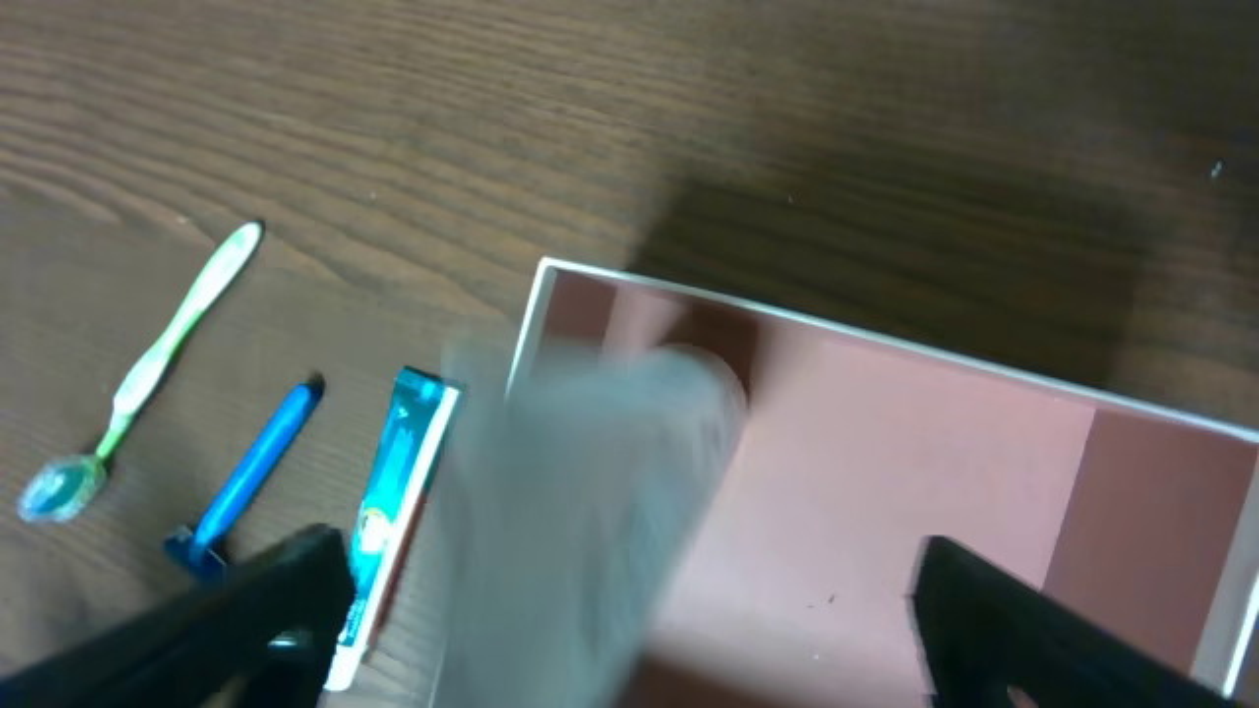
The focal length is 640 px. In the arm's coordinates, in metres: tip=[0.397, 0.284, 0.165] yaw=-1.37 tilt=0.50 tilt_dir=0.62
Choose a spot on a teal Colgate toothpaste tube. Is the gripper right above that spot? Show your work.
Teal Colgate toothpaste tube: pixel (425, 396)
Where the gripper would land: (716, 445)
Gap right in the image ≈ -0.127 m
Gap up in the image ≈ 0.020 m
Image right, in the arm's axes = (cos(yaw), sin(yaw)) = (cos(-1.37), sin(-1.37)) = (0.199, -0.980)
Image up, in the arm's axes = (-sin(yaw), cos(yaw)) = (0.980, 0.199)
Move = gap right · image right + gap up · image up = -0.127 · (0.199, -0.980) + 0.020 · (0.980, 0.199) = (-0.006, 0.128) m
Target = tip + move = (0.397, 0.284) + (-0.006, 0.128) = (0.391, 0.412) m
Length of the move = √((-0.006)² + 0.128²) = 0.128 m
Lined up (within 0.02 m)? 0.128 ≥ 0.02, so no
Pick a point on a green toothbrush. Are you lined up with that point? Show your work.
Green toothbrush: pixel (63, 488)
Where the gripper would land: (716, 445)
Gap right in the image ≈ -0.318 m
Gap up in the image ≈ -0.028 m
Image right, in the arm's axes = (cos(yaw), sin(yaw)) = (cos(-1.37), sin(-1.37)) = (0.199, -0.980)
Image up, in the arm's axes = (-sin(yaw), cos(yaw)) = (0.980, 0.199)
Move = gap right · image right + gap up · image up = -0.318 · (0.199, -0.980) + (-0.028) · (0.980, 0.199) = (-0.091, 0.306) m
Target = tip + move = (0.397, 0.284) + (-0.091, 0.306) = (0.306, 0.590) m
Length of the move = √((-0.091)² + 0.306²) = 0.319 m
Lined up (within 0.02 m)? 0.319 ≥ 0.02, so no
